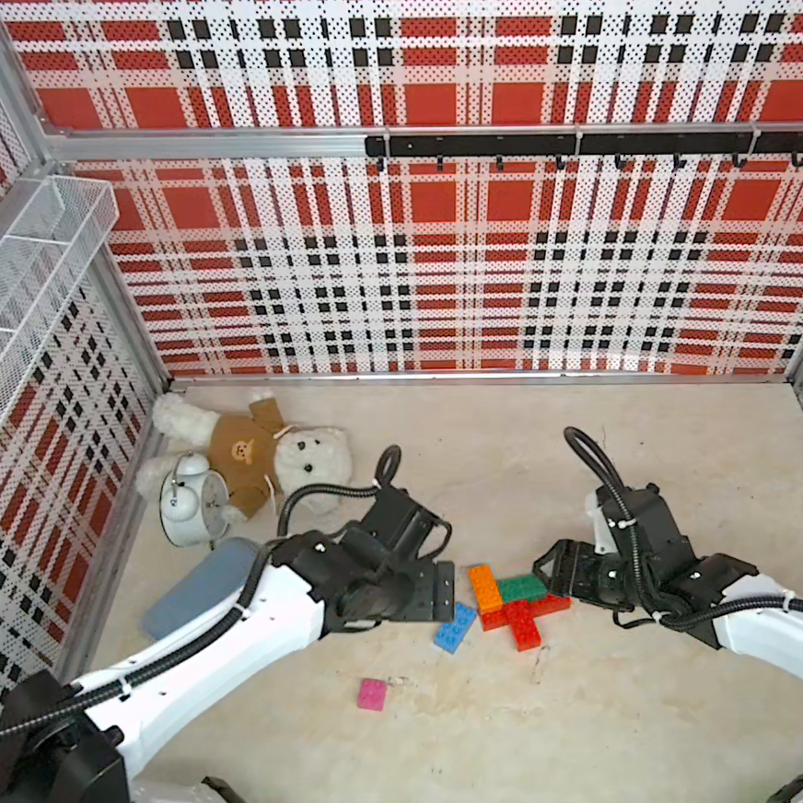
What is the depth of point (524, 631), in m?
0.89
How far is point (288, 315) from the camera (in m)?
1.18
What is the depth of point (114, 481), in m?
1.14
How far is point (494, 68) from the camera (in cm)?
85.4
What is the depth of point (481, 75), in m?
0.87
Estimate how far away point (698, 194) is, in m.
1.00
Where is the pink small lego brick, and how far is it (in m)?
(371, 692), 0.862 m
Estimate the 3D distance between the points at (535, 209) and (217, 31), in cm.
48.3
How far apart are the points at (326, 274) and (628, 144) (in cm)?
50.6
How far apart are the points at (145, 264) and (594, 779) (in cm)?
99.5
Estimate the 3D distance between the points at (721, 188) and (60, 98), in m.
0.92
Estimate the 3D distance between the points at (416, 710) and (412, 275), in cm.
67.6
